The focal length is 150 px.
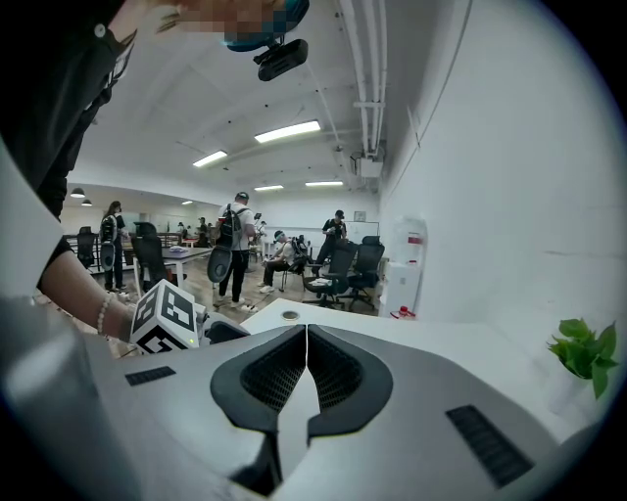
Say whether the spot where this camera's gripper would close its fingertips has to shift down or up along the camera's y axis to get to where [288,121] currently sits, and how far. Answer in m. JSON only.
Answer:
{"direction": "up", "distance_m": 2.694}

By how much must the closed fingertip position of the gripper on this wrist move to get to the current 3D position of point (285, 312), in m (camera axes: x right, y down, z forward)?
(-0.093, 0.187, 0.432)

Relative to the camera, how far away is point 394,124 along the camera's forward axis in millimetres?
1982

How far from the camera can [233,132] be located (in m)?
2.65

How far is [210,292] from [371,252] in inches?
111.06

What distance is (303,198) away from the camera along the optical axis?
4692mm

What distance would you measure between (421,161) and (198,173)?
6.02 meters

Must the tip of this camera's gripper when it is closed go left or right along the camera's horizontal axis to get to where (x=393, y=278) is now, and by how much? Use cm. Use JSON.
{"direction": "right", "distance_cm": 76.5}

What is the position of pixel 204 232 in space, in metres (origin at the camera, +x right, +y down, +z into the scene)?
(-3.472, -0.578, 4.168)

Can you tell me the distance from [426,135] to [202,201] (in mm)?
5619

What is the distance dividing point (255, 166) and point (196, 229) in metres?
2.96

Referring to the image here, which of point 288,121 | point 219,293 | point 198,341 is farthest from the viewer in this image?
point 288,121

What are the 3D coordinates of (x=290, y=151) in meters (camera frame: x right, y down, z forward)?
(-0.538, -2.531, 3.346)

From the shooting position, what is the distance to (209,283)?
258.7 cm

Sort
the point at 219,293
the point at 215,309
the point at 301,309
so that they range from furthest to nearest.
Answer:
1. the point at 219,293
2. the point at 215,309
3. the point at 301,309

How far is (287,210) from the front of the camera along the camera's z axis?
187.54 inches

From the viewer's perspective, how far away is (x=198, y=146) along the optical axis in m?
2.88

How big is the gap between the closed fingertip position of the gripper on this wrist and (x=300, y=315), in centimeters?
46.2

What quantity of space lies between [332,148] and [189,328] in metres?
4.00

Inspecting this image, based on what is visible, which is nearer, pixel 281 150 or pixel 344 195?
pixel 281 150

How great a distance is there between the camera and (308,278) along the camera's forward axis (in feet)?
6.95

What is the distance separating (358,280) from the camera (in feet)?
6.98

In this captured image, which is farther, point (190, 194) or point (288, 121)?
point (190, 194)

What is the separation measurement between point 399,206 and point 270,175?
13.587ft

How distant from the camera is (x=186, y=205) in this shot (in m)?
4.25

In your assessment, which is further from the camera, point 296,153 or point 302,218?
point 302,218

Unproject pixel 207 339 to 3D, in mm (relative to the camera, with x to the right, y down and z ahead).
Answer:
(-165, 141, 185)
